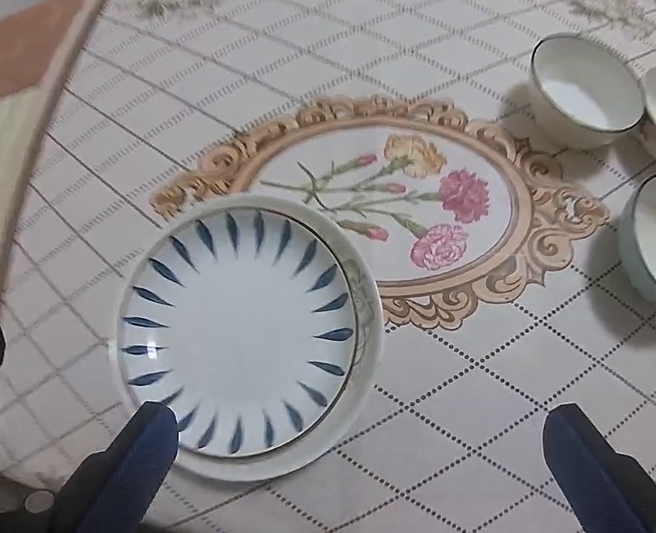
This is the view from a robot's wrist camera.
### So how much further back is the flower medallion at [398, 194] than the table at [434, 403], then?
5.1 cm.

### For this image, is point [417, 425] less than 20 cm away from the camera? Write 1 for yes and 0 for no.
0

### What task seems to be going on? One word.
Stacking

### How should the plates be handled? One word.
Gently

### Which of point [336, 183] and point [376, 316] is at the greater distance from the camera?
Point [336, 183].

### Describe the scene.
A blue-and-white plate sits on top of a slightly larger pale plate on a patterned tablecloth. The cloth has a diamond grid and an ornate oval frame with pink and orange flowers. Pale bowls are at the right, and two dark gripper tips show at the bottom.

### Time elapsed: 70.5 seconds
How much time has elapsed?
70.5 seconds have elapsed.

